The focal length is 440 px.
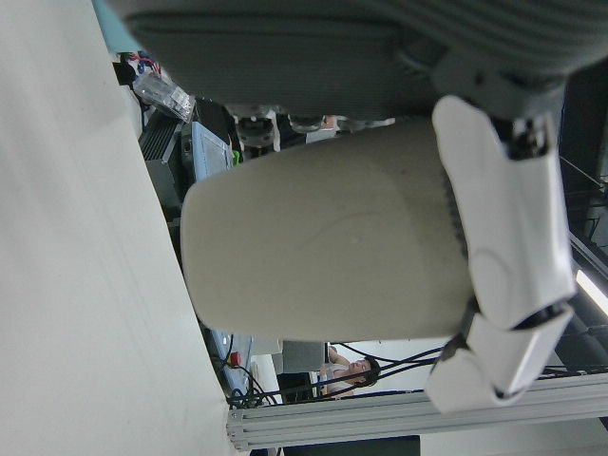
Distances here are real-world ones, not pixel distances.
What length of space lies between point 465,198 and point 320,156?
0.046 meters

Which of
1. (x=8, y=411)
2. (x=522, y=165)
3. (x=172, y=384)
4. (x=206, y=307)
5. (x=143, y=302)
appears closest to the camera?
(x=522, y=165)

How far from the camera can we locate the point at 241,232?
117 millimetres

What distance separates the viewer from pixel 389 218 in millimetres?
104

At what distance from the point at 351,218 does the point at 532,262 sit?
42 mm

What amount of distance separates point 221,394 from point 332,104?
2.178ft

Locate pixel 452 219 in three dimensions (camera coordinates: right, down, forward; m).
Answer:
(0.033, -0.001, 0.100)

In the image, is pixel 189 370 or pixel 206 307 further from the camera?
pixel 189 370

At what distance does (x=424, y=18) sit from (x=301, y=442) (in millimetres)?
724

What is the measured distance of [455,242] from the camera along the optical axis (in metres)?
0.099

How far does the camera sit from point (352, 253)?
0.105 meters

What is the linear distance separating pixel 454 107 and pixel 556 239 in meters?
0.029

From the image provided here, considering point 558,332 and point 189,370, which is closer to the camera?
point 558,332

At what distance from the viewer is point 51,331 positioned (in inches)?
12.32

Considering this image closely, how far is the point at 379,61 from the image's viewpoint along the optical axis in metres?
0.079

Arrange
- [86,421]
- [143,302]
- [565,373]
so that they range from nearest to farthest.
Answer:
[86,421], [143,302], [565,373]

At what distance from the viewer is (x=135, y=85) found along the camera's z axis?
2.223 ft

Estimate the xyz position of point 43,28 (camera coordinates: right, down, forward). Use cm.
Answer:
(-20.6, -15.6, 34.4)

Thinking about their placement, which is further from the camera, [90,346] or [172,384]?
[172,384]

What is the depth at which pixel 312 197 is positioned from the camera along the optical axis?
4.39 inches

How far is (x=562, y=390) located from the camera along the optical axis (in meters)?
0.646

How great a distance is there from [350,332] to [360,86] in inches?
2.45

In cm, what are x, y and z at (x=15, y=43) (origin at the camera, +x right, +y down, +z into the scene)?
(-20.6, -13.0, 31.1)
